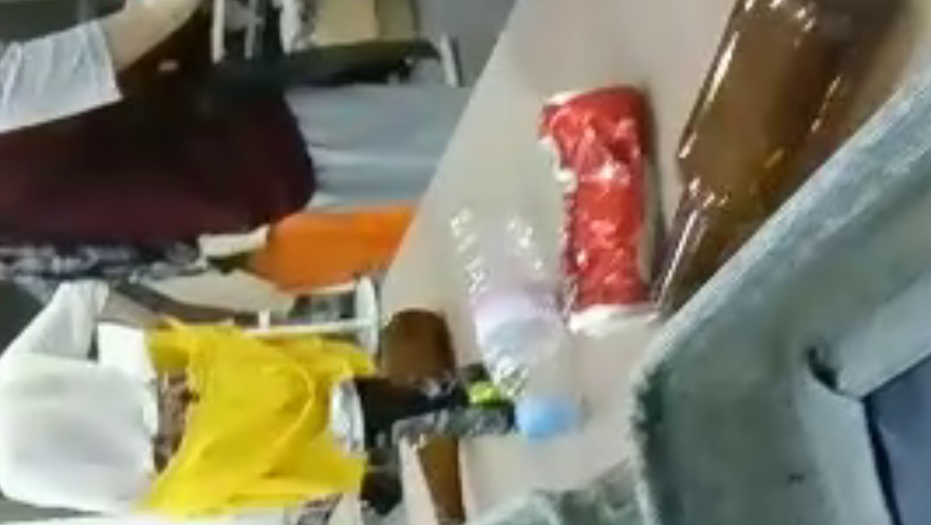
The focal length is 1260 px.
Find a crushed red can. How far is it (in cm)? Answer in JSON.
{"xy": [596, 131], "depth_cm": 62.8}
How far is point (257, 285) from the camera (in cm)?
291.0
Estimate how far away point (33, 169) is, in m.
2.121
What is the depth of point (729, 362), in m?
0.467
